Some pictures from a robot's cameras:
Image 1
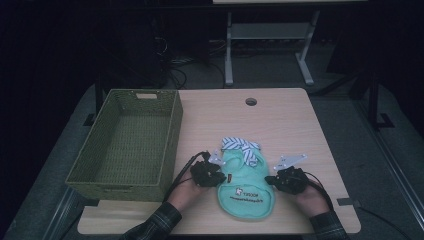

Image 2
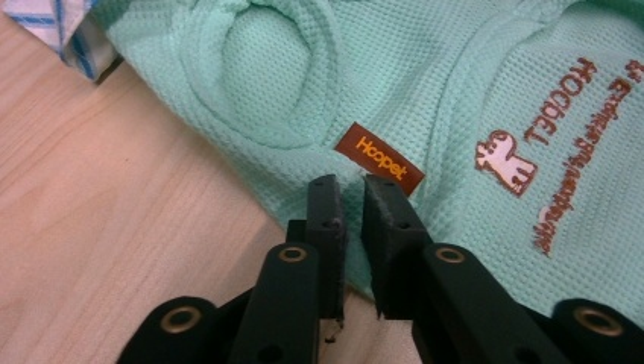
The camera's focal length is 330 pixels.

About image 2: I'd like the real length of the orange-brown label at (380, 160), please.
About 26 millimetres
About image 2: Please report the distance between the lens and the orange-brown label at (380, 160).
About 96 millimetres
